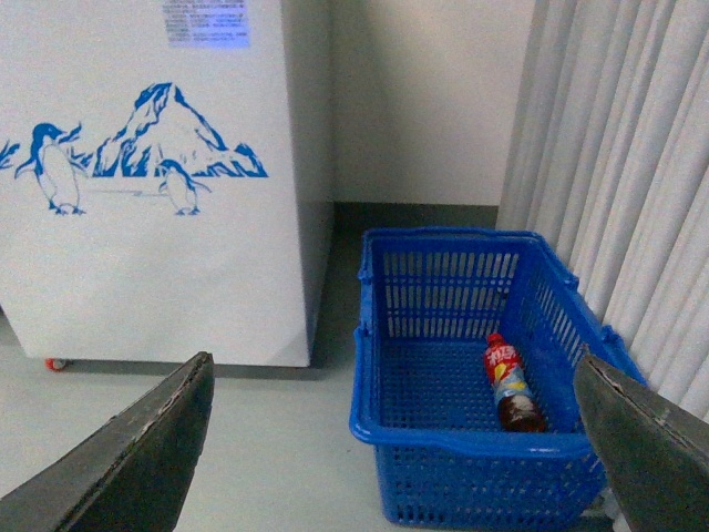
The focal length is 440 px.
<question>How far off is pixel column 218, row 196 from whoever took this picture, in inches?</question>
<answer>24.9 in, roughly.</answer>
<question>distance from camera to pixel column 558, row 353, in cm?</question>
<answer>Approximately 66.8 cm.</answer>
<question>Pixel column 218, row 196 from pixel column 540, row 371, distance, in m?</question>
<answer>About 0.586 m apart.</answer>
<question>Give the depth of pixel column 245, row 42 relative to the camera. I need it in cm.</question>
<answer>About 52.3 cm.</answer>
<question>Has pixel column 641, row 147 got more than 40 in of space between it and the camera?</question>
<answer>No</answer>
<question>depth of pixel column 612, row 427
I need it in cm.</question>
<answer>That's 8.7 cm.</answer>
